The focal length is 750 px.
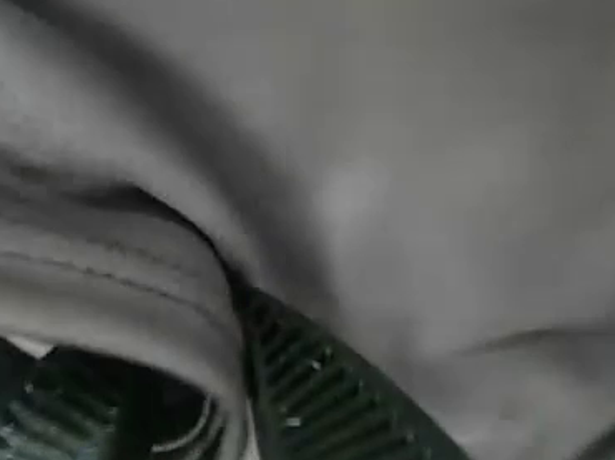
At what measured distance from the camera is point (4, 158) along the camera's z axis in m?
0.110

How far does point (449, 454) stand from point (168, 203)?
5.7cm

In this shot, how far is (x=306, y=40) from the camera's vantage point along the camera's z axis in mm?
115

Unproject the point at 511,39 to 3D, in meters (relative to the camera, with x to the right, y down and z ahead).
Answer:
(0.032, -0.030, 0.120)

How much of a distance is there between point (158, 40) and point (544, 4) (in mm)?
60

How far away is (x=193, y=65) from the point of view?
11.6cm

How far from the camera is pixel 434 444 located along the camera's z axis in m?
0.090

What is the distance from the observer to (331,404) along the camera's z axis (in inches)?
3.81

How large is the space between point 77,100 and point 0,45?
13 mm

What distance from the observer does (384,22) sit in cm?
11.5

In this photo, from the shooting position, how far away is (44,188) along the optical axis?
4.44 inches

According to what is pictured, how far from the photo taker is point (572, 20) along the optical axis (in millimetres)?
120

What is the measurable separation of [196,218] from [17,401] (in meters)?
0.042

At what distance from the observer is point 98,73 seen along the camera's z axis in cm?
11.2

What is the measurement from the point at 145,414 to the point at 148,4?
0.059 m

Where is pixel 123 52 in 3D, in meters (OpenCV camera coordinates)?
(-0.028, -0.027, 0.113)

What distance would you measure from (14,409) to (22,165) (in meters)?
0.038

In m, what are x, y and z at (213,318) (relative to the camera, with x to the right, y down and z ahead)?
(-0.014, 0.013, 0.115)
